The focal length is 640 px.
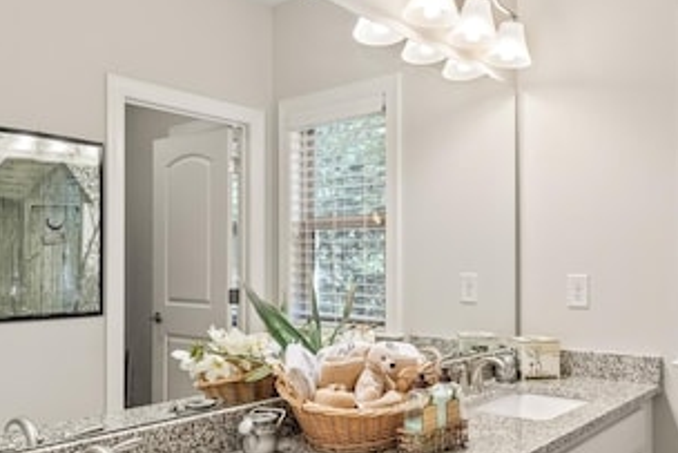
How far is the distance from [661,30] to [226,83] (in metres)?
1.59

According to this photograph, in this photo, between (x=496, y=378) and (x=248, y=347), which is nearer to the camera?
(x=248, y=347)

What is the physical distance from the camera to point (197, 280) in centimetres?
144

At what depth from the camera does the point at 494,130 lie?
245 centimetres

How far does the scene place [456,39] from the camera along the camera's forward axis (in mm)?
2226

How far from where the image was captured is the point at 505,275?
2.42 m

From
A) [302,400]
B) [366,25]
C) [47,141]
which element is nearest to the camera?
[47,141]

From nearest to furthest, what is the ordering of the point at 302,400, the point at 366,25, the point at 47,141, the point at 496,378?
the point at 47,141 → the point at 302,400 → the point at 366,25 → the point at 496,378

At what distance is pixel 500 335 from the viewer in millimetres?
2348

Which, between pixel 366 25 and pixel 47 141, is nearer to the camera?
pixel 47 141

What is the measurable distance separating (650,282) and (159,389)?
5.47 feet

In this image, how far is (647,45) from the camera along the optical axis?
221 cm

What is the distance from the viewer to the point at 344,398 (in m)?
1.45

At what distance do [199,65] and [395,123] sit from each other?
0.72 m

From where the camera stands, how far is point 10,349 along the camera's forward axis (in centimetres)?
118

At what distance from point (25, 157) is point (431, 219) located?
126 centimetres

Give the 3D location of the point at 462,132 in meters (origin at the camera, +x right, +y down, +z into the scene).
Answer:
(0.46, -0.34, 2.31)

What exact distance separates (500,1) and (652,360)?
1.49 m

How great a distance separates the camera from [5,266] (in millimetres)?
1166

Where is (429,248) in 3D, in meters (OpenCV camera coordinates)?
(0.31, 0.08, 2.10)

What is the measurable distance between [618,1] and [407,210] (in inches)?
45.9

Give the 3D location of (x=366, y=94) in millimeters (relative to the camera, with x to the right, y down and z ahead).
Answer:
(90, -378, 1882)

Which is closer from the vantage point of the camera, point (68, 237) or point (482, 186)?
point (68, 237)
